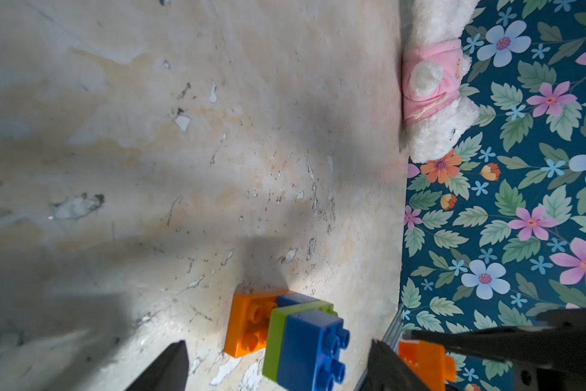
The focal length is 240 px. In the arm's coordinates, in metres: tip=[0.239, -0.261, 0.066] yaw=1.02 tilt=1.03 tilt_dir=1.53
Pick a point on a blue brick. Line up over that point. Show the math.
Blue brick: pixel (317, 336)
Going straight down, the gripper lands at: (195, 318)
Error right in the image ≈ 0.025 m
Error up in the image ≈ -0.004 m
Image right, in the arm's axes = (cos(yaw), sin(yaw)) = (cos(1.02), sin(1.02)) = (0.523, 0.852)
Image up, in the arm's axes = (-sin(yaw), cos(yaw)) = (-0.852, 0.523)
Move = error right × image right + error up × image up = 0.025 × (0.523, 0.852) + (-0.004) × (-0.852, 0.523) = (0.016, 0.019) m
New position = tip + move = (0.239, -0.261) + (0.016, 0.019) = (0.255, -0.242) m
Length of the move = √(0.016² + 0.019²) = 0.025 m
Lined up to begin with (within 0.02 m)? 0.025 ≥ 0.02, so no
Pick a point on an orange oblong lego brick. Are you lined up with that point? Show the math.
Orange oblong lego brick: pixel (251, 308)
Going straight down, the gripper lands at: (195, 318)
Error right in the image ≈ 0.028 m
Error up in the image ≈ -0.002 m
Image right, in the arm's axes = (cos(yaw), sin(yaw)) = (cos(1.02), sin(1.02)) = (0.523, 0.852)
Image up, in the arm's axes = (-sin(yaw), cos(yaw)) = (-0.852, 0.523)
Move = error right × image right + error up × image up = 0.028 × (0.523, 0.852) + (-0.002) × (-0.852, 0.523) = (0.016, 0.023) m
New position = tip + move = (0.239, -0.261) + (0.016, 0.023) = (0.255, -0.238) m
Length of the move = √(0.016² + 0.023²) = 0.028 m
Lined up (within 0.02 m)? 0.028 ≥ 0.02, so no
